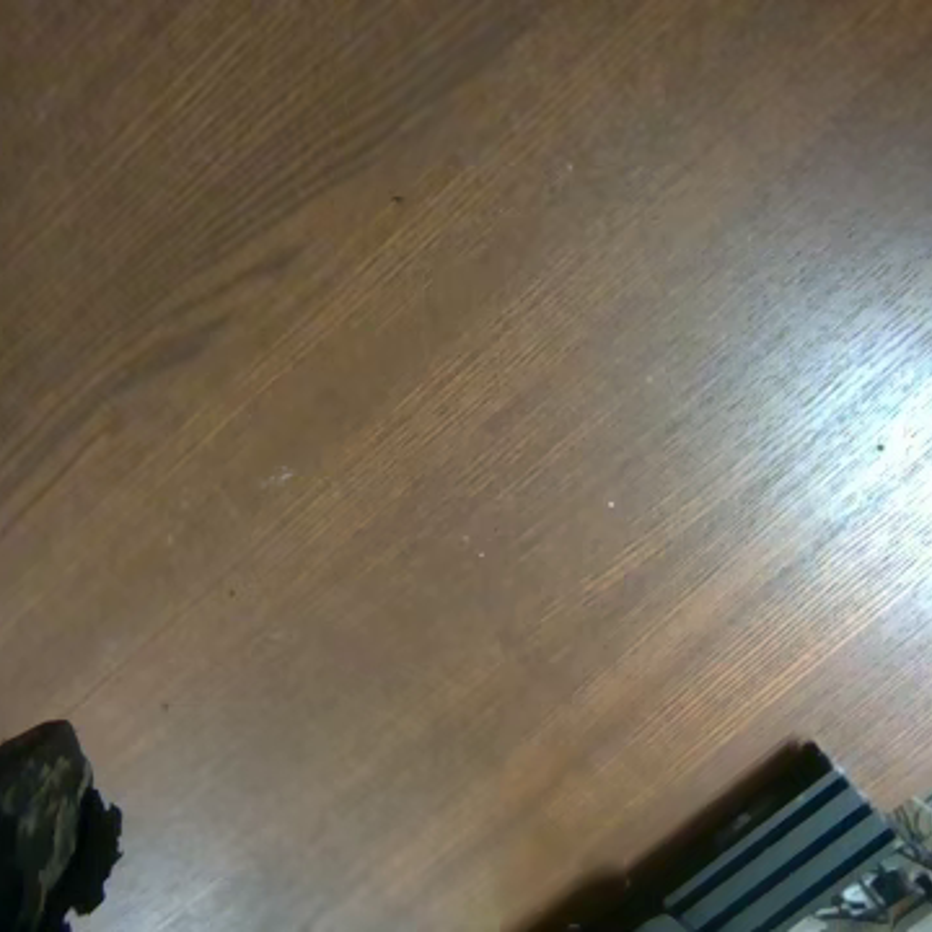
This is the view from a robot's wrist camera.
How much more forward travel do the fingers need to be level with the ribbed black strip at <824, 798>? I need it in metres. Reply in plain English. The ribbed black strip at <824, 798> lies ahead of the gripper tips, along the gripper axis, by 0.221 metres.
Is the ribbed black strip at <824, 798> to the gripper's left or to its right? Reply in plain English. In this image, the ribbed black strip at <824, 798> sits on the gripper's right.
